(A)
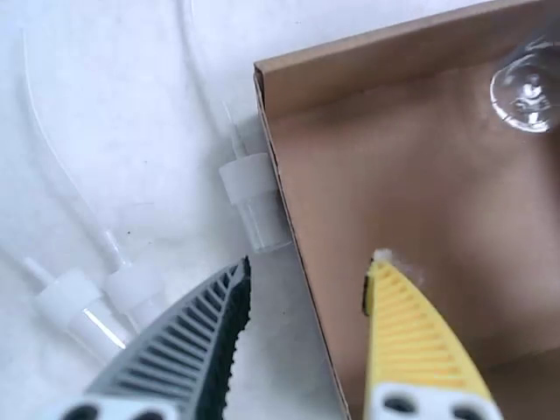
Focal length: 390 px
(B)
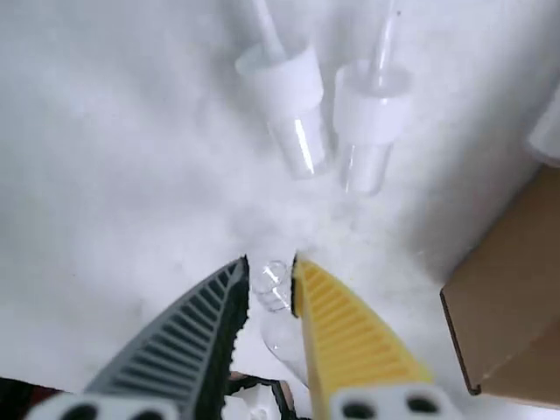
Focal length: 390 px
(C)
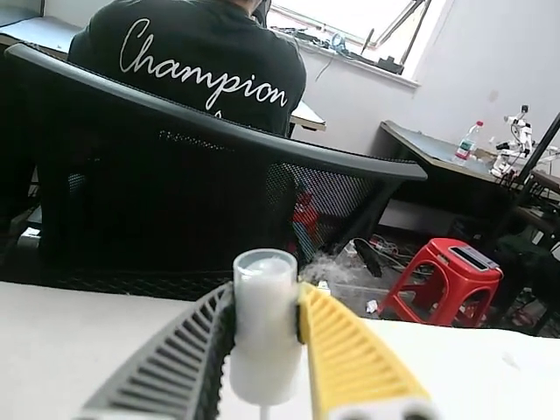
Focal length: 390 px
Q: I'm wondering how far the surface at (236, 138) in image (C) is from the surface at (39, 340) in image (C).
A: 288 millimetres.
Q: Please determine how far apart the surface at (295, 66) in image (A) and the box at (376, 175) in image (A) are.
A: 79 millimetres.
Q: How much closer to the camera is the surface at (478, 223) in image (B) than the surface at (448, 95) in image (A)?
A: 31 millimetres.
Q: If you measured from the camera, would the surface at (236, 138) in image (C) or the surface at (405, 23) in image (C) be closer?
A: The surface at (236, 138) in image (C).
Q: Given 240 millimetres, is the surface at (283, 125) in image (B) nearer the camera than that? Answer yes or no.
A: Yes.
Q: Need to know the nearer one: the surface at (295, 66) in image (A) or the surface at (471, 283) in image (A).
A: The surface at (295, 66) in image (A).
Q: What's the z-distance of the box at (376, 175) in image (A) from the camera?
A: 192 millimetres.
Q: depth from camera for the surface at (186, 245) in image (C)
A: 633 millimetres.
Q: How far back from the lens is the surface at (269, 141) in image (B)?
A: 143 millimetres.
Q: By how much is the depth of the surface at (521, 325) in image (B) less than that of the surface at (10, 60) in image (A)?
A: 50 millimetres.
